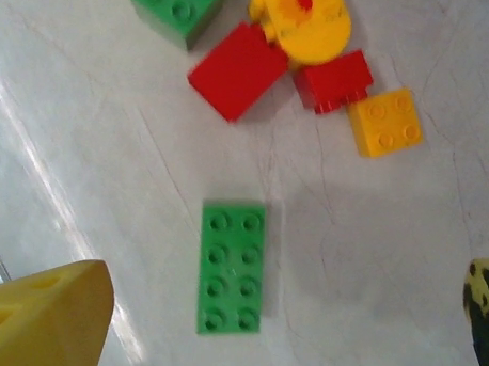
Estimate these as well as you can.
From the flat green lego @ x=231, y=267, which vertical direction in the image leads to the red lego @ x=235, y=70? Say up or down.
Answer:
up
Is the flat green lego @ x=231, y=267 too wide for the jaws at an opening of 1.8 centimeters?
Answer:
yes
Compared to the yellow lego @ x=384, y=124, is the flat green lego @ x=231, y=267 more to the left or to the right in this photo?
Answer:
left
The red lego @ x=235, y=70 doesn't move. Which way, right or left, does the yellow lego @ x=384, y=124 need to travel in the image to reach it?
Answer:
left
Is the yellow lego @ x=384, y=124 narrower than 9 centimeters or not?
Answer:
yes
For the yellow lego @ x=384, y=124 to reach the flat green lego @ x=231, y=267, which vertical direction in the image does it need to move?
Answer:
down
